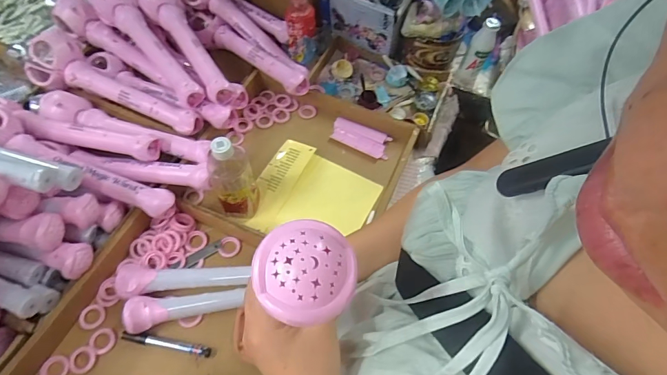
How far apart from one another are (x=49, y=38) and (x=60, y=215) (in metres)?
0.355

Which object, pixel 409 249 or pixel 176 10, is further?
pixel 176 10

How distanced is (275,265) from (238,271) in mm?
442

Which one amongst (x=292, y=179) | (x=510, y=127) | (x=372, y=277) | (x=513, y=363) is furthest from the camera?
(x=292, y=179)

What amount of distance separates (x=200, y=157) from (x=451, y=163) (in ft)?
2.421

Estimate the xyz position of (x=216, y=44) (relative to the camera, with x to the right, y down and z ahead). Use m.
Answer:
(-0.267, -0.325, 0.893)

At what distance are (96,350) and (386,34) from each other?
786mm

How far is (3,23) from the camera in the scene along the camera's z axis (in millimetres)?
867

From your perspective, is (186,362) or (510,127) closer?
(510,127)

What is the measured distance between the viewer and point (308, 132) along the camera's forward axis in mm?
826

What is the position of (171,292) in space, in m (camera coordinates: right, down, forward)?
(-0.255, 0.166, 0.621)

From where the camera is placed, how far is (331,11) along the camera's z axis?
2.843 ft

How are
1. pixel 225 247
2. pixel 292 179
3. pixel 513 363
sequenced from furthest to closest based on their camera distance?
pixel 292 179, pixel 225 247, pixel 513 363

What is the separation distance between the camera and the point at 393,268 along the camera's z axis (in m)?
0.445

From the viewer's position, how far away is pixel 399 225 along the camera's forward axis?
47.1cm

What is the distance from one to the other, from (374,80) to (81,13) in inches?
24.44

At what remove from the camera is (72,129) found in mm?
674

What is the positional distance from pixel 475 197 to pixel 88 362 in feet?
1.974

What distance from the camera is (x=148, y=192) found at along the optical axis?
643 millimetres

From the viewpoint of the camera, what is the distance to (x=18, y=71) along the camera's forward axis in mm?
804

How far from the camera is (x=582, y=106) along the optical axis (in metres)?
0.244

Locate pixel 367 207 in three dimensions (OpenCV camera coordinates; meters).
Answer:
(0.066, 0.039, 0.757)
